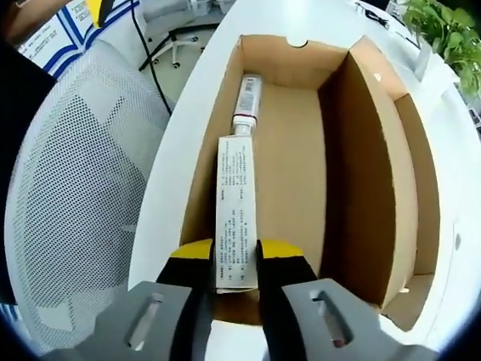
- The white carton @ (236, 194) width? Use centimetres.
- ~2.7 centimetres
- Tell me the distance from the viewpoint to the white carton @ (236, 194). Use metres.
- ~0.129 metres
